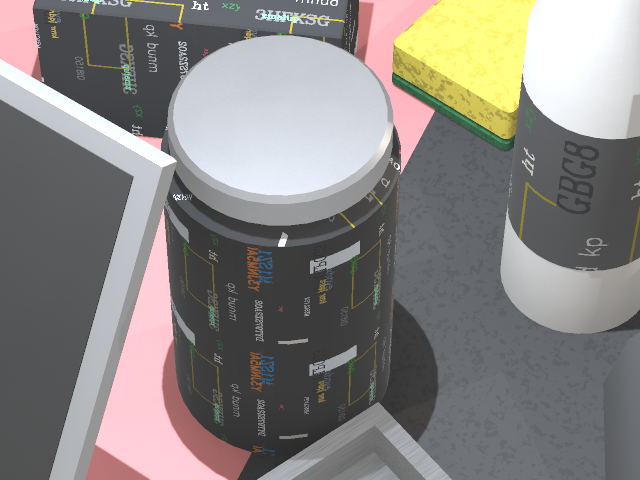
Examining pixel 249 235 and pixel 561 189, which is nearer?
pixel 249 235

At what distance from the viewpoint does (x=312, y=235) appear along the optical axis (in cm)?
73.5

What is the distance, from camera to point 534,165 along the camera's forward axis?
2.675ft

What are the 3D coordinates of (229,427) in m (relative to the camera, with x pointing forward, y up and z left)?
(0.825, -0.069, 0.033)

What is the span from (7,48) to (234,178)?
273mm

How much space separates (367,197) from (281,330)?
60 millimetres

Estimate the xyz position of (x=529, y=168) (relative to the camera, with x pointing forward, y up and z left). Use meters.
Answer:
(0.820, 0.026, -0.077)

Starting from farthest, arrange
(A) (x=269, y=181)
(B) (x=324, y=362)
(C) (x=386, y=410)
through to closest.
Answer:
1. (C) (x=386, y=410)
2. (B) (x=324, y=362)
3. (A) (x=269, y=181)

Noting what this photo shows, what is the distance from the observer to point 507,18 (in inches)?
37.19

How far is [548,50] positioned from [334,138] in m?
0.088

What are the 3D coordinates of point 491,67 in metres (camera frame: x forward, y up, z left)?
(0.927, 0.071, -0.071)

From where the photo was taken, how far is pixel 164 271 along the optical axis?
0.894 metres

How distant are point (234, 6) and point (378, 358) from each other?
6.34 inches

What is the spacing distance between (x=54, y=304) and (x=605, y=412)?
0.866 feet

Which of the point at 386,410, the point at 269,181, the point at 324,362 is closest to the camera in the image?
the point at 269,181

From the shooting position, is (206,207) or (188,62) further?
(188,62)

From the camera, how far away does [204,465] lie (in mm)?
836

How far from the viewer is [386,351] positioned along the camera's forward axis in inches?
32.54

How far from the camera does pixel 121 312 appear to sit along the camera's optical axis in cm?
72.3

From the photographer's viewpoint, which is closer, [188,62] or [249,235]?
[249,235]

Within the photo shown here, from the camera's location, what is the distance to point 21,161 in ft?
2.386

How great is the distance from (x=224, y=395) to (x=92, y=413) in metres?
0.080

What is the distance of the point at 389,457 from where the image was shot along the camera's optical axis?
2.712 feet
